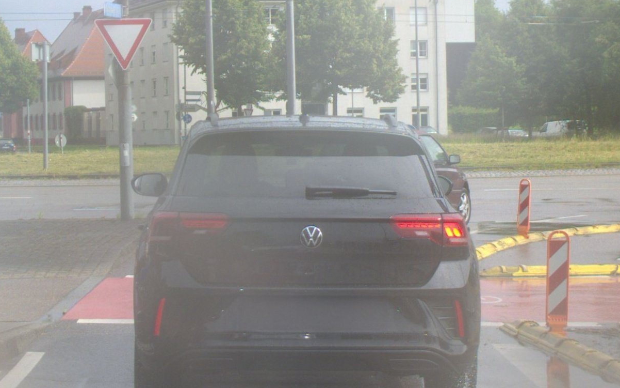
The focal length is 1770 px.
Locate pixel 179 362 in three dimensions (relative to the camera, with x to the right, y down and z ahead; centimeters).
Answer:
(-62, 80, 841)

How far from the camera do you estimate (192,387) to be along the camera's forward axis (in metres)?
8.41

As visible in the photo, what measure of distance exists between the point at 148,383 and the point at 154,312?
333 millimetres

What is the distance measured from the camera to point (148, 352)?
8.43 meters

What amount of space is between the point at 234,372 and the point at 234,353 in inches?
3.7

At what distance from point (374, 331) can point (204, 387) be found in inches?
33.7

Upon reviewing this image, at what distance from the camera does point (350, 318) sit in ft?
27.7

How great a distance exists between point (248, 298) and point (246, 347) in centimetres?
26

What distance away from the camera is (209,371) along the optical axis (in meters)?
8.35

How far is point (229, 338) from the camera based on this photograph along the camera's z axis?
837 cm

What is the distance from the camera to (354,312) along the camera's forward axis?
839cm

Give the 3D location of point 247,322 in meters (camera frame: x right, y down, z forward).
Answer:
(-0.30, 0.60, 8.38)

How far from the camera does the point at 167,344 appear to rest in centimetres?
846

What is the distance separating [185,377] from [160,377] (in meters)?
0.12

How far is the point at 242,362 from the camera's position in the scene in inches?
328

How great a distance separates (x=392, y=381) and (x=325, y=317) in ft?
1.42

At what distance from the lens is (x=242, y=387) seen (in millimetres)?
8388

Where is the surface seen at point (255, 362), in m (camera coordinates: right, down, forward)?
(-0.26, 0.78, 8.32)
